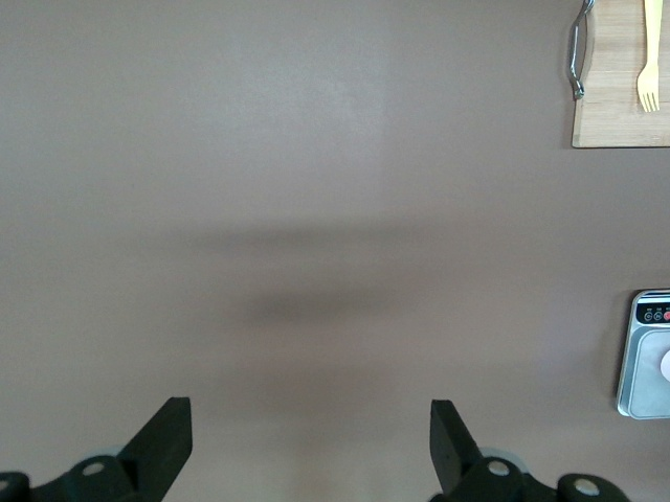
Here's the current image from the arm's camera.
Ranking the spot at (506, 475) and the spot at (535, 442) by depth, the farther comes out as the spot at (535, 442).
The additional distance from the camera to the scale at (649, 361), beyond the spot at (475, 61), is 87 mm.
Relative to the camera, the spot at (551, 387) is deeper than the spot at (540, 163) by 83 mm.
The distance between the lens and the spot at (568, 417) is 633 mm.
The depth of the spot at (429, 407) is 612 mm.
